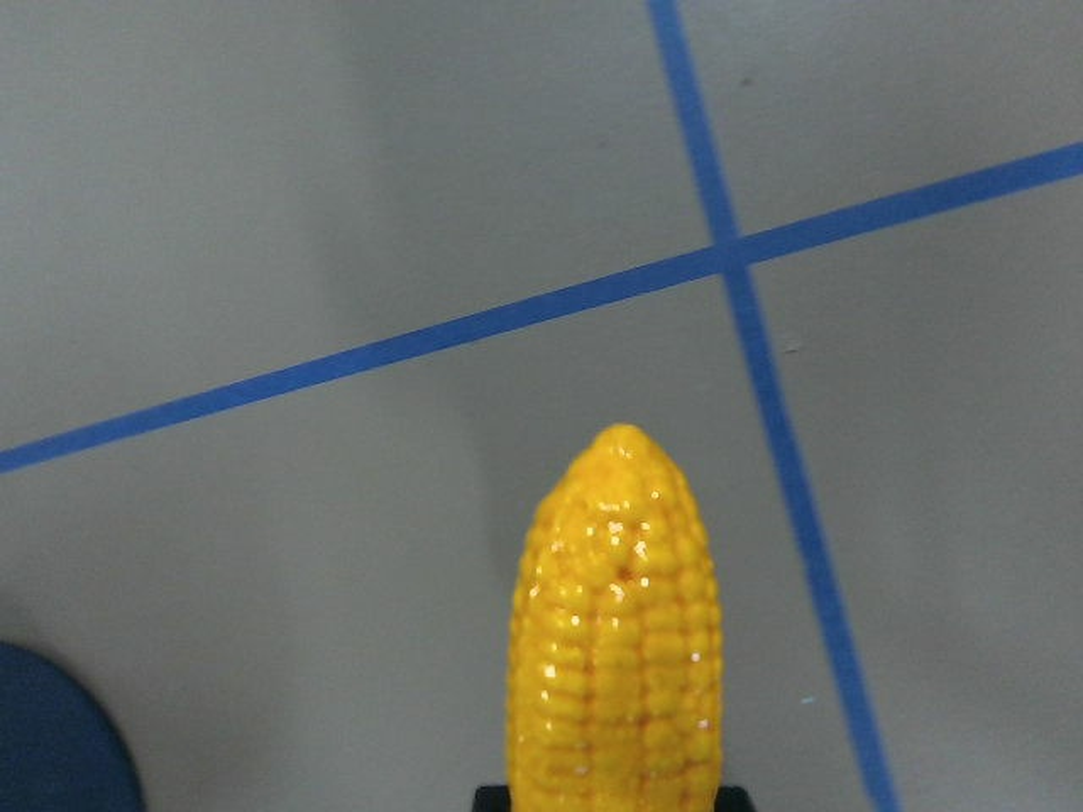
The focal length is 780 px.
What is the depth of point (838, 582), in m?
0.280
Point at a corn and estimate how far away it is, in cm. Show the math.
Location: (615, 652)
Edge pixels: (511, 618), (720, 618)
Size in pixels = 720 - 511 = 209 px
True size ~ 3.9 cm
Depth = focal length * true size / size in pixels = 780 * 3.9 / 209 = 14.6 cm
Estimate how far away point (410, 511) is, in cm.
32.0
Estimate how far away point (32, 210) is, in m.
0.354
